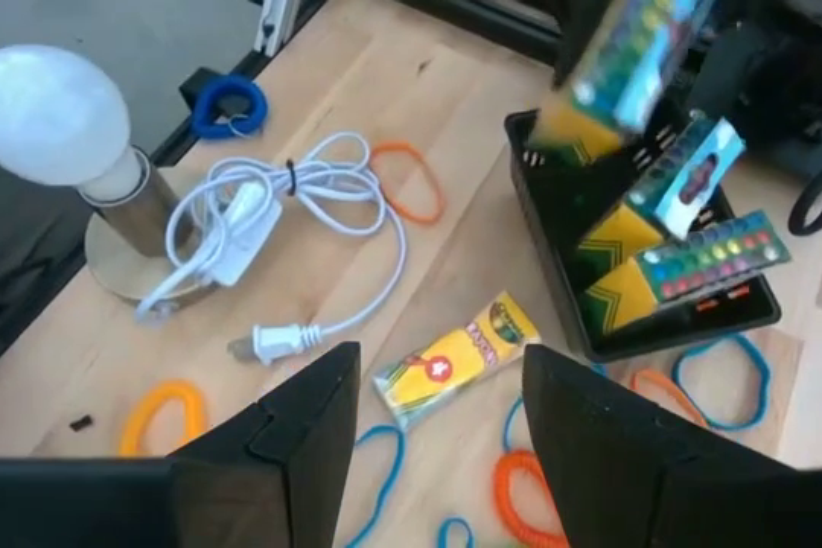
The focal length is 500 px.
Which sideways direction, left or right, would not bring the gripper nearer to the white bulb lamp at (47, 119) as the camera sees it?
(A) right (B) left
(A)

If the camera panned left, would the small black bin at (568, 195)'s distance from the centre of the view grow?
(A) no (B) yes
(B)

